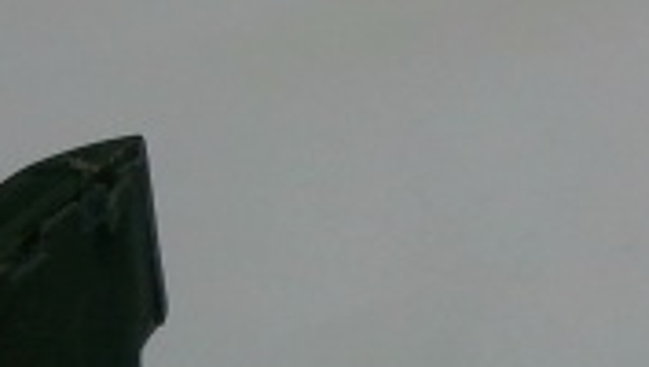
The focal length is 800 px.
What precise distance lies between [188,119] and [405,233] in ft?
0.305

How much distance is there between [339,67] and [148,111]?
0.067 meters

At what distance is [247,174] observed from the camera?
0.828ft

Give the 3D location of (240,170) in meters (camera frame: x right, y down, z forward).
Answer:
(-0.024, -0.004, 0.254)

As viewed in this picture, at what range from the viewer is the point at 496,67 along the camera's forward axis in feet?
0.930

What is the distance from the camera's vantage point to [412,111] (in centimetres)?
26.8

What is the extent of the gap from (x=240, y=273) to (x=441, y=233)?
0.055 metres

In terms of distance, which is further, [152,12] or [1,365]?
[152,12]

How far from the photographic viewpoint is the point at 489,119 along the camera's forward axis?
26.1cm

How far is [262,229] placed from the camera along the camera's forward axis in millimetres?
232

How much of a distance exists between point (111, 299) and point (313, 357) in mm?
117

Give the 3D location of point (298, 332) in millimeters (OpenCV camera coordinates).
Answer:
(-5, 36, 202)

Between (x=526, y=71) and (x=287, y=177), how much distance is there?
0.097 meters

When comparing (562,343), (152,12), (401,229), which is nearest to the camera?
(562,343)

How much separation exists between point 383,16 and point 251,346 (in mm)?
164

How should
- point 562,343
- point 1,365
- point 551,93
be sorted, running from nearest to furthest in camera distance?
point 1,365 → point 562,343 → point 551,93

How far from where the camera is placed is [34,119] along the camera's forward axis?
0.287m

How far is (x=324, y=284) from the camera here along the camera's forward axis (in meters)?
0.214

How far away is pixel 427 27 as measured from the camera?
1.016 ft

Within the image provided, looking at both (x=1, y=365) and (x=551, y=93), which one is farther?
(x=551, y=93)

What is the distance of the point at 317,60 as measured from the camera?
0.984ft

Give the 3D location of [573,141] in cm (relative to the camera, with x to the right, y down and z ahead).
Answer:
(8.0, -1.3, 24.7)
